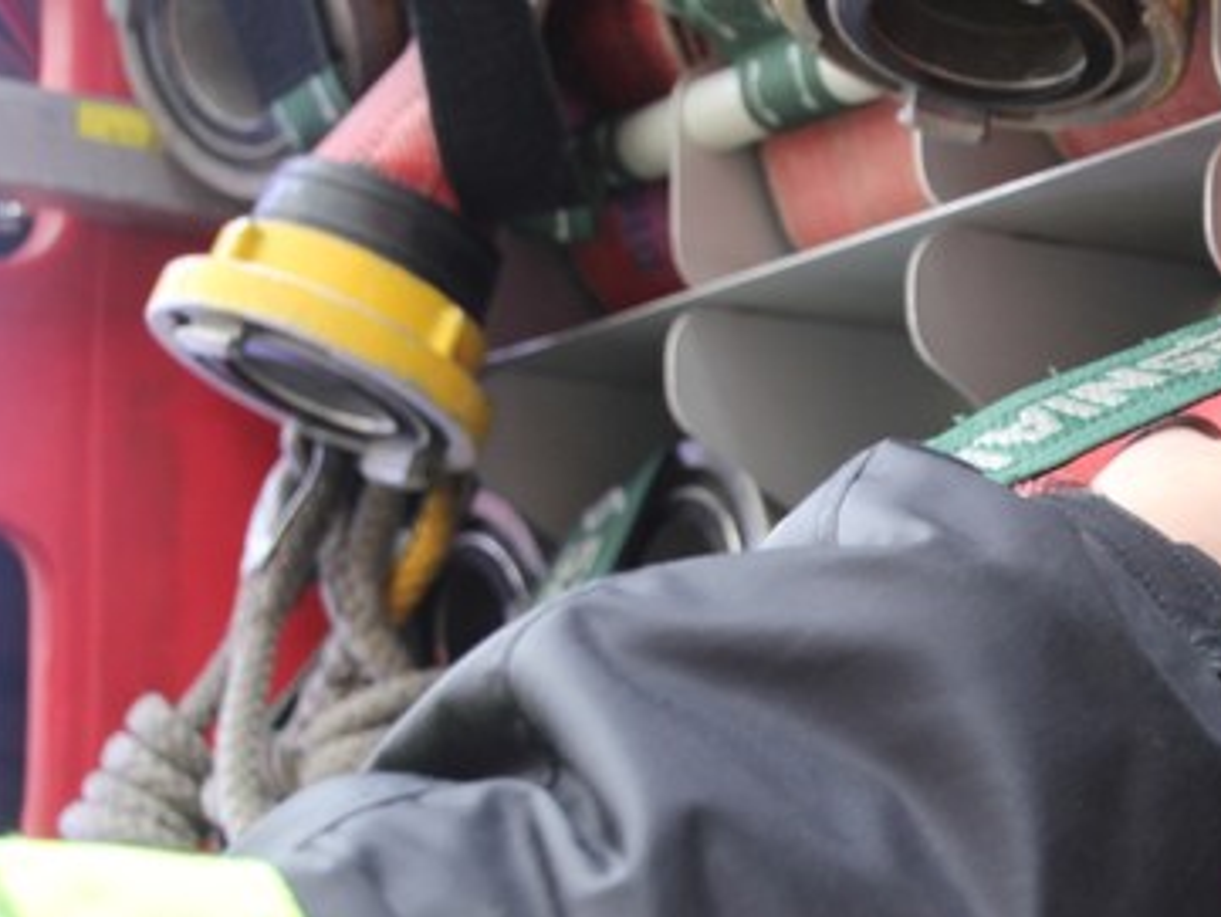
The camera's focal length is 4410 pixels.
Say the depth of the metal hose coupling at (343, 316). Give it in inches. 60.1 inches.
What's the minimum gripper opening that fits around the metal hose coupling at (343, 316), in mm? That'd be about 92 millimetres.
